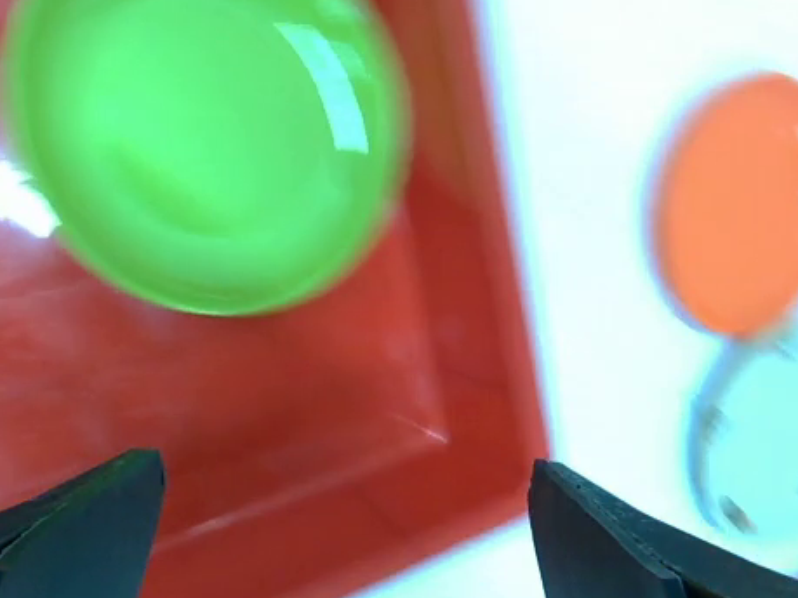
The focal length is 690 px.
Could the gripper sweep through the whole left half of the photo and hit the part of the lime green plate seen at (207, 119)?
Yes.

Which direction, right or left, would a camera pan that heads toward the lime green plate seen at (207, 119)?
Left.

